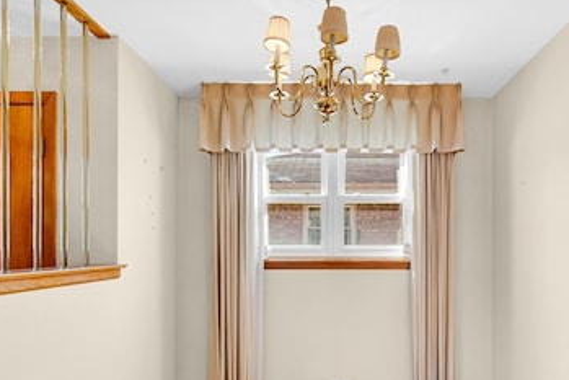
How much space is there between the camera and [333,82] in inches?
78.7

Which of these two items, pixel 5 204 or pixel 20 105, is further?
pixel 20 105

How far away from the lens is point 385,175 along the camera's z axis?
3.73 metres

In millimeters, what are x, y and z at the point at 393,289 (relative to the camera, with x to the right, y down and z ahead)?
(790, 717, 3466)

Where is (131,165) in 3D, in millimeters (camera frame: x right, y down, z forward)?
(-830, -119, 2883)

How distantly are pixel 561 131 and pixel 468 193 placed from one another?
1.12 meters

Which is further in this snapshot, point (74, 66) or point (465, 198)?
point (465, 198)

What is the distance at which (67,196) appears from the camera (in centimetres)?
266

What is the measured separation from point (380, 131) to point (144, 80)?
1.52 meters

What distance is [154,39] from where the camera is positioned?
112 inches

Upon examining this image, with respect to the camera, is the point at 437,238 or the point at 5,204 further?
the point at 437,238

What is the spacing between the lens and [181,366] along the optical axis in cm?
352

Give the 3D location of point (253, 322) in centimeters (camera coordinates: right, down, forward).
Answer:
(-21, 93, 343)

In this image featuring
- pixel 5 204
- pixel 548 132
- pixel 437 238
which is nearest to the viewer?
pixel 5 204

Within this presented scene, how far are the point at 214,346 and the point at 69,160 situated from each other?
1537mm

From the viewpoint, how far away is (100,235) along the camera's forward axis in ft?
8.76

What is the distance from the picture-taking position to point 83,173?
264cm

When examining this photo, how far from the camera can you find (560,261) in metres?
2.40

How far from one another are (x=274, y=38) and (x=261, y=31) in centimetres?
85

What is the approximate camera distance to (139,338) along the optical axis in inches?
114

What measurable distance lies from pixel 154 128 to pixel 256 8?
1148 mm

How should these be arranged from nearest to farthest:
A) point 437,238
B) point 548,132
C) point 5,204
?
point 5,204, point 548,132, point 437,238

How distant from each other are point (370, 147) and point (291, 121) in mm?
571
